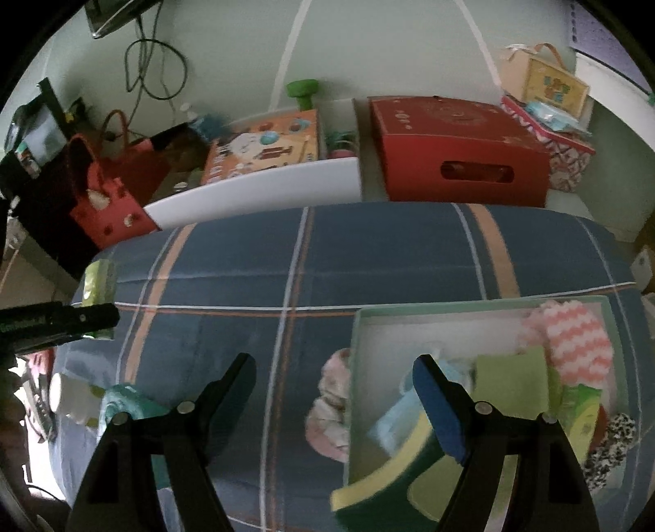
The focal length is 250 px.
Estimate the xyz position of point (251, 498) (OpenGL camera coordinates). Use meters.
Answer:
(-0.069, -0.182, -0.154)

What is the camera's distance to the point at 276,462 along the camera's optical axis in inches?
6.72

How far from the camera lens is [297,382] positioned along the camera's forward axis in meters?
0.21

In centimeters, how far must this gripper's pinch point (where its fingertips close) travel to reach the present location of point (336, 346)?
9.0

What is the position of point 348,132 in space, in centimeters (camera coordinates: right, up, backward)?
(3.6, 32.8, -45.7)

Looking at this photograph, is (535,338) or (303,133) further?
(303,133)

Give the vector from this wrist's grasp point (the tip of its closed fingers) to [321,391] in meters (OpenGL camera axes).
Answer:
(-0.009, -0.043, -0.054)

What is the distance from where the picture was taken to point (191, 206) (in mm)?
368

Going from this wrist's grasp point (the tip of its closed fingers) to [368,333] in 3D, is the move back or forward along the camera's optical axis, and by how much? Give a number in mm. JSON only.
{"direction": "forward", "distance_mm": 74}

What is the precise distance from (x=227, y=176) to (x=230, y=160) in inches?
1.64

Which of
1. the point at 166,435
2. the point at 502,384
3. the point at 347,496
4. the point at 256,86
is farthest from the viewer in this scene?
the point at 256,86

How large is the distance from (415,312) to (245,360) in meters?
0.14

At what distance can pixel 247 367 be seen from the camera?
3.82 inches

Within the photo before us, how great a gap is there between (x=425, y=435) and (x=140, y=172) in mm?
579

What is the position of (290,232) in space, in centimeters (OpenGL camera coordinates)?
(-5.1, 6.8, -30.1)

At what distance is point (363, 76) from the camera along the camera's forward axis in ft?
1.35

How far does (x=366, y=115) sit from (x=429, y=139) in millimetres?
261

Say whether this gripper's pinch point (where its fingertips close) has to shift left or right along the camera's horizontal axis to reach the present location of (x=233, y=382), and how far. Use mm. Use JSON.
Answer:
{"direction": "left", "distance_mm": 37}

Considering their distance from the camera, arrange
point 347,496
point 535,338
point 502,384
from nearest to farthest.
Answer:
point 347,496 < point 502,384 < point 535,338

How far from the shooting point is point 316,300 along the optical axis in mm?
245

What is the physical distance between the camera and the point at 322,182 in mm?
332

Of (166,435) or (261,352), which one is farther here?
(261,352)

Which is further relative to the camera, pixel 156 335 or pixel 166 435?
pixel 156 335

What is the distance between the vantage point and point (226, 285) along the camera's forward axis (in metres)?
0.27

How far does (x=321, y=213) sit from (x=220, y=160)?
10.49 inches

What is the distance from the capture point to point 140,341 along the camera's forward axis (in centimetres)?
25.3

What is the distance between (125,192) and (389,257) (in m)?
0.48
